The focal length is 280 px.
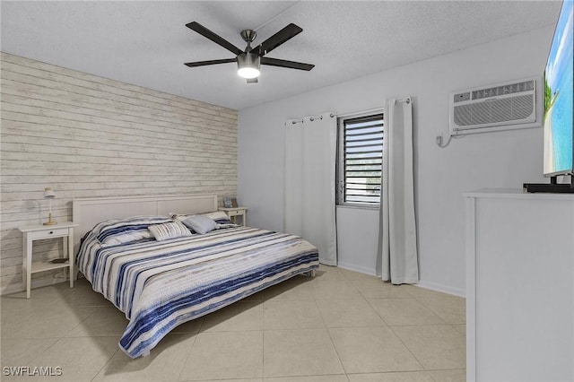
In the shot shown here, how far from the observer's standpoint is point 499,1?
2.16m

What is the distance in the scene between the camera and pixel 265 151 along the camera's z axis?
4.88 meters

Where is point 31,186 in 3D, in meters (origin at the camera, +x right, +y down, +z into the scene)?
(-2.83, -0.05, 3.14)

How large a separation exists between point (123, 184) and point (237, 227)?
5.43 ft

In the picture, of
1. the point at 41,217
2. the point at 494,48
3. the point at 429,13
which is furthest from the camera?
the point at 41,217

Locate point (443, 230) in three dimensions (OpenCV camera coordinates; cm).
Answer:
(169, 42, 306)

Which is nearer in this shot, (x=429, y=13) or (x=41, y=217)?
(x=429, y=13)

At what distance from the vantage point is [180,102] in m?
4.46

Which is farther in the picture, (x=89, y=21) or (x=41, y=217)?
(x=41, y=217)

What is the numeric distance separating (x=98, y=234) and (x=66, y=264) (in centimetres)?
45

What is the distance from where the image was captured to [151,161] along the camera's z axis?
415 cm

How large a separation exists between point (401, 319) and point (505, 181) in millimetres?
1629

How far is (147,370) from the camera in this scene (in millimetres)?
1824

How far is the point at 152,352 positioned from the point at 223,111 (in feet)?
13.1

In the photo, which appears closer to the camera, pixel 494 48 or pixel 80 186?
pixel 494 48

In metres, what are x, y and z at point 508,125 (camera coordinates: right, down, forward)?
(2.05, -0.60, 2.64)

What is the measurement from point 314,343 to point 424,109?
266 cm

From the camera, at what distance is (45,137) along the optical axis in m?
3.22

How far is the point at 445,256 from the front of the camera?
3.06m

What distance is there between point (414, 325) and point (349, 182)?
2.06 meters

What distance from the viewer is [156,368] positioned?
184cm

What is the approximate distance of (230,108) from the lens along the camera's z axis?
17.0 feet

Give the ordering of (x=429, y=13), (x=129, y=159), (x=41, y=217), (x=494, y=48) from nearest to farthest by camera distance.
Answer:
(x=429, y=13) < (x=494, y=48) < (x=41, y=217) < (x=129, y=159)
